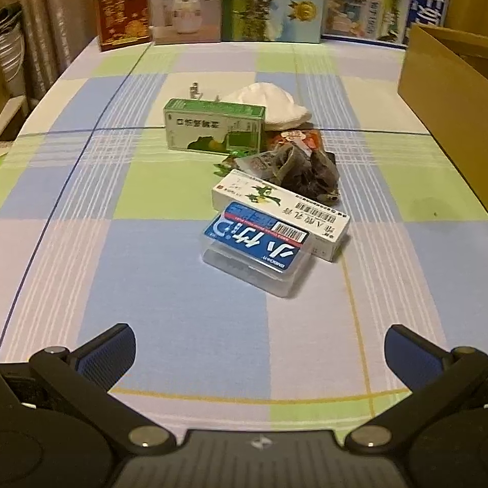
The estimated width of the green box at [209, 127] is 59 mm.
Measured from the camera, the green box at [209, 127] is 411 mm away.
